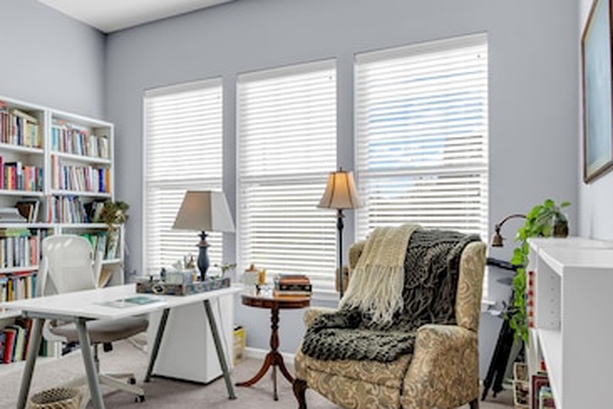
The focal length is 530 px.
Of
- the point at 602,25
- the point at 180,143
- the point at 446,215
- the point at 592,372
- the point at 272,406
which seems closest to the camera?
the point at 592,372

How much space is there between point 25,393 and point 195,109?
2787mm

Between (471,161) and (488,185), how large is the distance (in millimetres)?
185

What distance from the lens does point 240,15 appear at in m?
4.30

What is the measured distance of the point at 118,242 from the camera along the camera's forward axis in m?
4.61

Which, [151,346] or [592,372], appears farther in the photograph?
[151,346]

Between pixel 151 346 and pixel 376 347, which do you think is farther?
pixel 151 346

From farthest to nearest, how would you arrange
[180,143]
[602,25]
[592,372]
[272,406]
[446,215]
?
1. [180,143]
2. [446,215]
3. [272,406]
4. [602,25]
5. [592,372]

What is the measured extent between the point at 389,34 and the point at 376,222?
131 cm

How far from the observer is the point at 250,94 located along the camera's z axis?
430 centimetres

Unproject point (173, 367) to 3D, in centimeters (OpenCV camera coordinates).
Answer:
(-89, 108, 336)

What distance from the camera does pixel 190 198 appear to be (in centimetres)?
307

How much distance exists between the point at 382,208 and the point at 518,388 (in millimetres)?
1695

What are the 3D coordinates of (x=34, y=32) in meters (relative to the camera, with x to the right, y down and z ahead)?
(-2.25, -1.42, 4.15)

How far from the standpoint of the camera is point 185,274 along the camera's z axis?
114 inches

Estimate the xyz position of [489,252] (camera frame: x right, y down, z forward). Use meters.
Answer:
(1.15, 0.31, 3.52)

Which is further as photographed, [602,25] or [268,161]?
[268,161]

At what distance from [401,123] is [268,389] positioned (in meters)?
2.01

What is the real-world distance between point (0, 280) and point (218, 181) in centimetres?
185

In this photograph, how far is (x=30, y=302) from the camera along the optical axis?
236 cm

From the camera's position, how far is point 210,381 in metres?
3.31

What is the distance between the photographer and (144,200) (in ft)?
15.5

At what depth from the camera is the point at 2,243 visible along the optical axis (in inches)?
140
